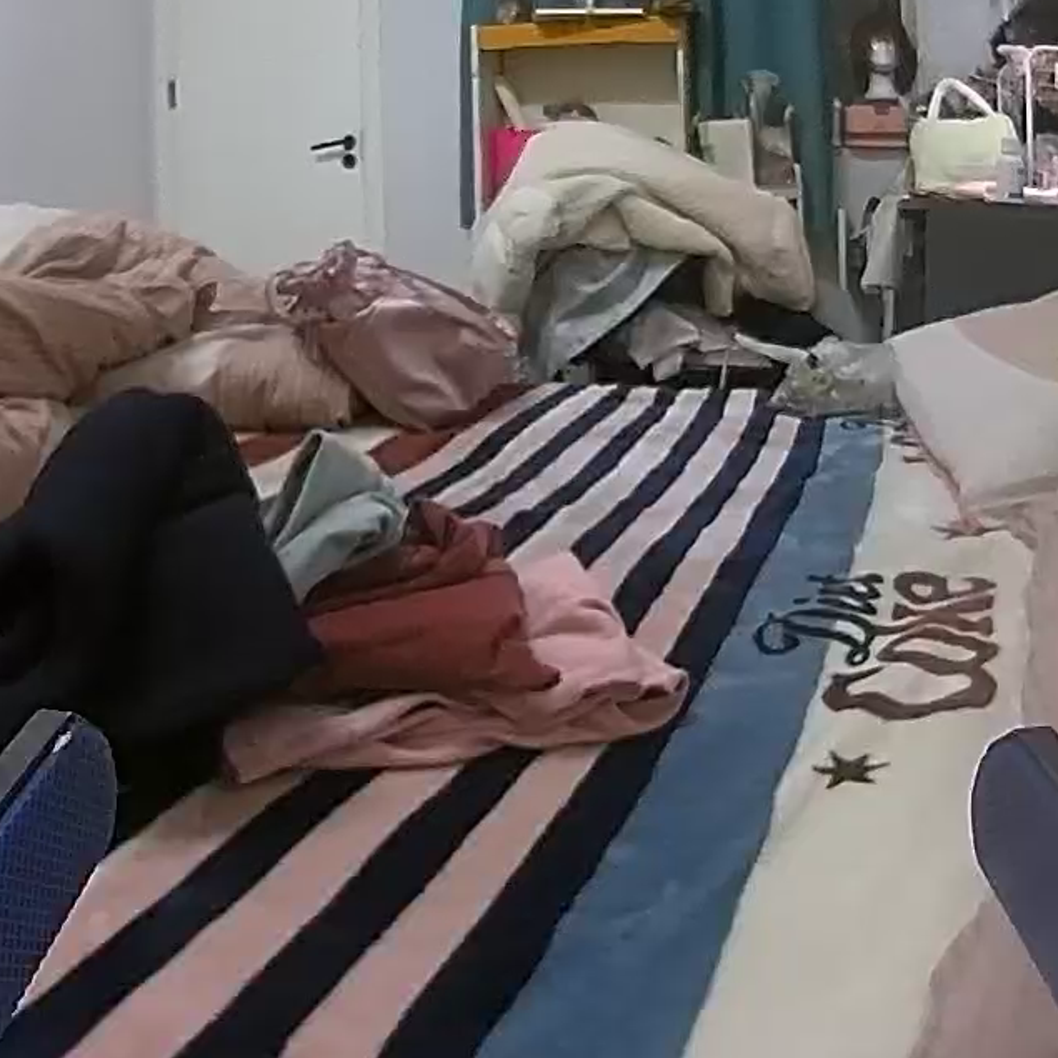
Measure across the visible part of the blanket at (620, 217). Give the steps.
True size ≈ 64.0 cm
Edge pixels: (481, 220), (797, 215)
Apparent size = √((797 - 481)² + (220 - 215)²) = 316 px
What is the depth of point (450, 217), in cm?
328.8
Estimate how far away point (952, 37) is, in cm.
274.6
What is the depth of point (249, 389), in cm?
117.0
